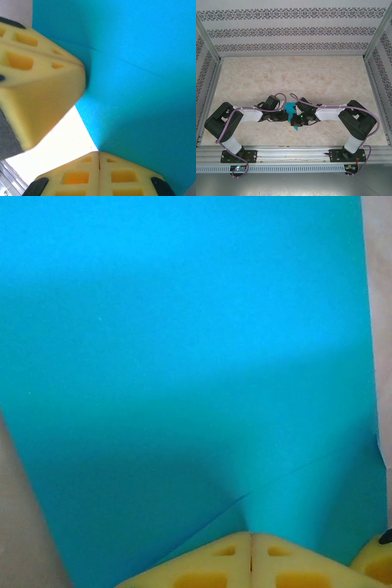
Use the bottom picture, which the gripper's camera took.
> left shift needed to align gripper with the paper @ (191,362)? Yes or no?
yes
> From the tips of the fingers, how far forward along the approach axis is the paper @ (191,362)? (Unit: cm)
~0.8 centimeters
